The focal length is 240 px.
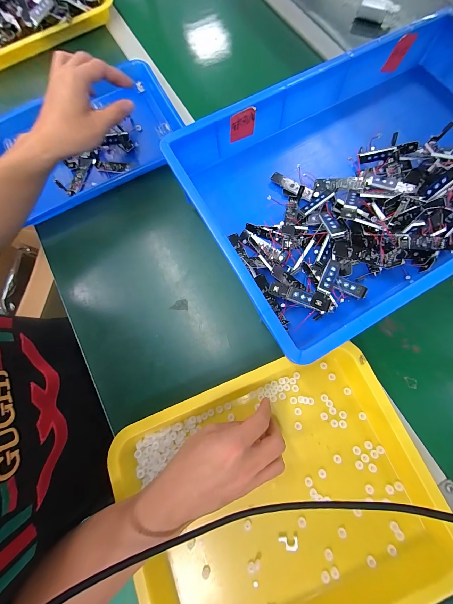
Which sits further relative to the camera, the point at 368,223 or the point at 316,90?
the point at 316,90

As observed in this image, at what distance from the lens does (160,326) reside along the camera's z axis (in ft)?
1.139

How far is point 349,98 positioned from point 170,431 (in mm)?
632

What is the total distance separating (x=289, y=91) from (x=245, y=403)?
473 millimetres

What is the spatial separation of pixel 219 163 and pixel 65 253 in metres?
0.299

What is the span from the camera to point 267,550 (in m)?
0.269

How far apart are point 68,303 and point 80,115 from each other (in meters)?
0.251

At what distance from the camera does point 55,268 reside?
1.265ft

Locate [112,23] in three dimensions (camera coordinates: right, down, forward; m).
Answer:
(-0.261, -0.635, 0.532)

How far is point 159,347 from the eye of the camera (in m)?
0.338

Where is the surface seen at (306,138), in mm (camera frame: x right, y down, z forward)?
(145, -296, 415)

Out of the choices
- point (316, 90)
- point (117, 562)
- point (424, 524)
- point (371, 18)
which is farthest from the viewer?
point (371, 18)

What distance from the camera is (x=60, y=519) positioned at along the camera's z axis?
29.1 centimetres

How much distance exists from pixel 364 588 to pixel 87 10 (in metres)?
1.044

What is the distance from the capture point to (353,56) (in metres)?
0.367

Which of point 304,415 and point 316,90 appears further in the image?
point 316,90

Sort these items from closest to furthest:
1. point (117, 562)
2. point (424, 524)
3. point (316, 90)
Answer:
point (117, 562)
point (424, 524)
point (316, 90)

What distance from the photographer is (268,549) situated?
0.883ft

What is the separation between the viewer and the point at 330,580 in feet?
0.839

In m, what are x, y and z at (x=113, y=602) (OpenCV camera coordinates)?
(-0.421, 1.123, 0.918)

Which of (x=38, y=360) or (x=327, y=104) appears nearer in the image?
(x=38, y=360)

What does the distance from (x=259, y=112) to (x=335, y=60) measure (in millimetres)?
144

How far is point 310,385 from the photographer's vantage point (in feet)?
1.011
